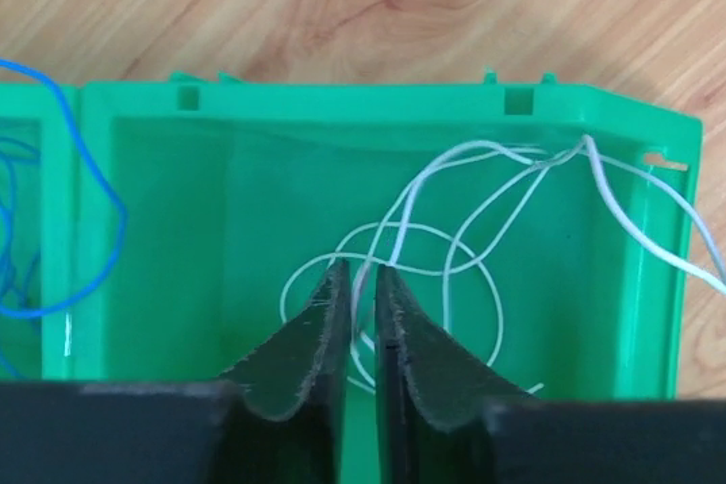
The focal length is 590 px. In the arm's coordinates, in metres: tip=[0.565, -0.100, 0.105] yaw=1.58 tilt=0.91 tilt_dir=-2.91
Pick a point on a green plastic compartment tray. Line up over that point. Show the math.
Green plastic compartment tray: pixel (250, 168)
Spot straight below the gripper: (417, 251)
Gap right in the image ≈ -0.070 m
Gap up in the image ≈ 0.032 m
Image right, in the arm's axes = (cos(yaw), sin(yaw)) = (cos(1.58), sin(1.58)) = (-0.009, 1.000)
Image up, in the arm's axes = (-sin(yaw), cos(yaw)) = (-1.000, -0.009)
Move = gap right * image right + gap up * image up = -0.070 * (-0.009, 1.000) + 0.032 * (-1.000, -0.009) = (-0.031, -0.070) m
Goal = tip + move = (0.565, -0.100) + (-0.031, -0.070) = (0.534, -0.170) m
Distance to move = sqrt((-0.031)^2 + (-0.070)^2) = 0.077 m
Lined up before the move (within 0.02 m)? 0.077 >= 0.02, so no
